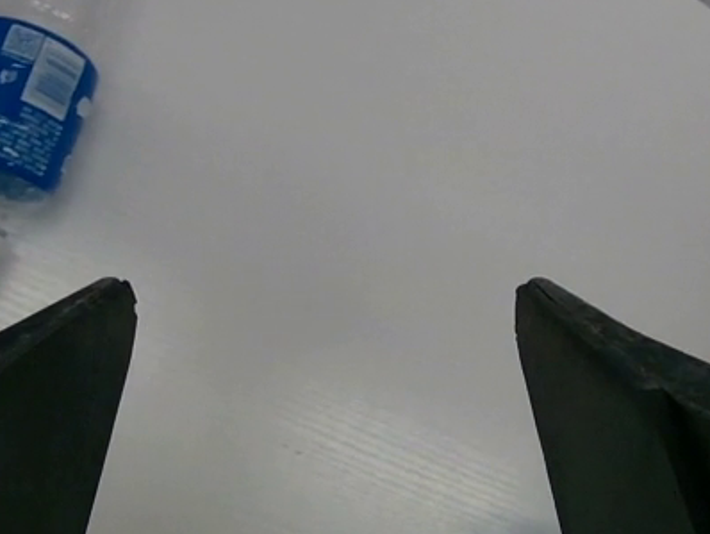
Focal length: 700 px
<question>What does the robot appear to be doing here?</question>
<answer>Unclear, perhaps reaching for a bottle</answer>
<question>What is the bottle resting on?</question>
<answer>a pale, whitish surface</answer>
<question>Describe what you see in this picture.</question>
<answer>Two dark gripper fingers are spread apart over a pale surface, with part of a clear bottle with a blue label at the upper left.</answer>
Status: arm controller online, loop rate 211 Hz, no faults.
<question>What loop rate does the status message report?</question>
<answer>The reported loop rate is 211 Hz.</answer>
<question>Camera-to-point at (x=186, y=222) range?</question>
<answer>37.7 centimetres</answer>
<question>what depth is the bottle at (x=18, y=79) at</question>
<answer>30.0 centimetres</answer>
